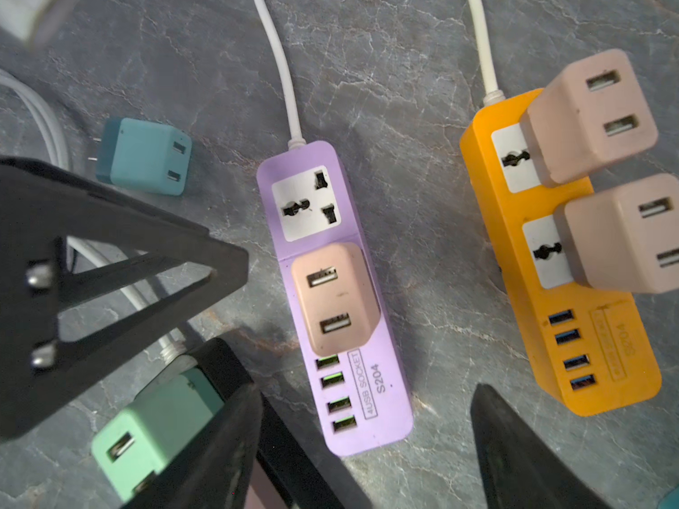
### Once the picture is rotated 180 degrees, which would have the larger top-origin y pixel value, the pink plug or the purple strip?
the pink plug

### Cutting away the image from the bottom up, is the pink plug gone before the purple strip?
no

